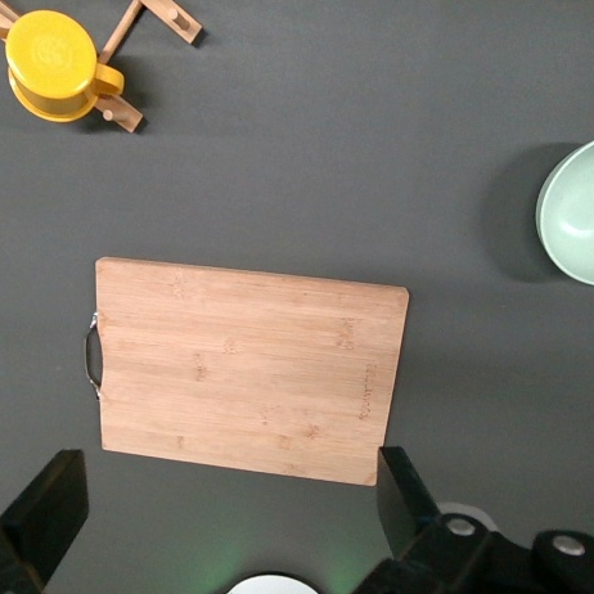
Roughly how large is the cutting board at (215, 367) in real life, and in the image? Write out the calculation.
Real span ≈ 32.4 cm
Edges: (104, 356), (392, 387)
Apparent span = √((392 - 104)² + (387 - 356)²) = 290 px
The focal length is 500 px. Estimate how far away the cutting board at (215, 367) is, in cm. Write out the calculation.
Depth = focal length × real span / apparent span = 500 × 32.4 / 290 = 55.9 cm
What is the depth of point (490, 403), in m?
0.544
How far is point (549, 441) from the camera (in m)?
0.550
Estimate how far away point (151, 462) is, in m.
0.612
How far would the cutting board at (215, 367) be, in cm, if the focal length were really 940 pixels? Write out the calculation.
Depth = focal length × real span / apparent span = 940 × 32.4 / 290 = 105.0 cm
